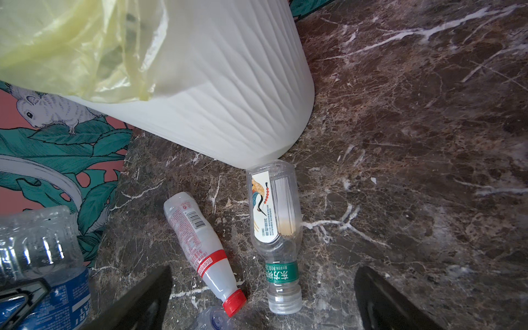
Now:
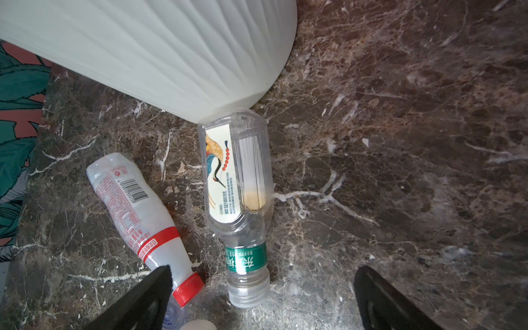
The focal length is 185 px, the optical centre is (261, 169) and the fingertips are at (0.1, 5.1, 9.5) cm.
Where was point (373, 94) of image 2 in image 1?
[377, 144]
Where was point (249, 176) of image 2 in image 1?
[282, 208]
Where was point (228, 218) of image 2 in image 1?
[268, 238]
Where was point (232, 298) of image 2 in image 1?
[271, 306]
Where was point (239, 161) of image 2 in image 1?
[275, 197]
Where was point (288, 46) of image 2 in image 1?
[308, 111]
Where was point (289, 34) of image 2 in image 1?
[309, 104]
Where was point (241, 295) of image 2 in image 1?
[279, 302]
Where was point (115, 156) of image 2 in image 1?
[182, 194]
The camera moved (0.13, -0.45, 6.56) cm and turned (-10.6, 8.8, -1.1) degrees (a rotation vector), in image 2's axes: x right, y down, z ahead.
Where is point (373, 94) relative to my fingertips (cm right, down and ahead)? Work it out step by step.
Match in image 1: (377, 144)
Lens distortion: small
Without the rotation = (377, 144) rotated by (10.6, -8.8, 1.1) degrees = (345, 113)
Disparity in x = 345 - 373 = -28 px
Pixels from centre = 345 - 261 = 84 px
Depth = (focal length * move right - pixels from centre * move ahead) / disparity = (185 * 0.13 - 84 * 6.56) / (-28) = (24.05 - 551.04) / (-28) = -526.99 / (-28) = 18.8 cm
Right of the camera ≈ 11.4 cm
Down from the camera ≈ -7.1 cm
Offset = (right, down, depth) - fingertips = (11.4, -7.1, 18.8) - (0.1, 5.1, 9.5) = (11.3, -12.2, 9.3) cm
Between the fingers? no
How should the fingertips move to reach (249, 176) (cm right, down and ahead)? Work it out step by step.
Match in image 1: (282, 208)
Lens distortion: small
Without the rotation = (282, 208) rotated by (10.6, -8.8, 1.1) degrees = (253, 173)
Disparity in x = 253 - 249 = 4 px, too small to triangulate
Depth ≈ 15.5 cm
Right of the camera = (x - centre x) * depth / focal length = (249 - 261) * 15.5 / 185 = -1.0 cm
Down from the camera = (y - centre y) * depth / focal length = (176 - 169) * 15.5 / 185 = 0.6 cm
Offset = (right, down, depth) - fingertips = (-1.0, 0.6, 15.5) - (0.1, 5.1, 9.5) = (-1.1, -4.5, 6.0) cm
Between the fingers? no
